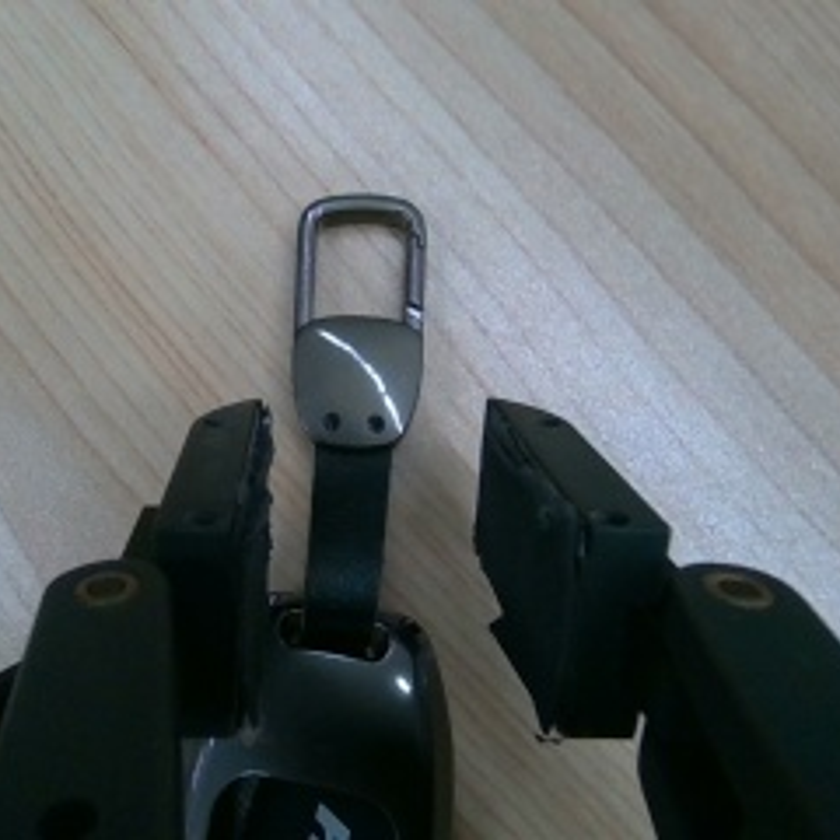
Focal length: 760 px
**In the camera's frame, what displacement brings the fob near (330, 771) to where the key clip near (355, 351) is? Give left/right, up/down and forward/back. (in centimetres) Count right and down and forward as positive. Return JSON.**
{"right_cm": 0.5, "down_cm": -5.2, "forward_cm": 3.1}

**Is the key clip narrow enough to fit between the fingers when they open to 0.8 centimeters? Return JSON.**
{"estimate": false}

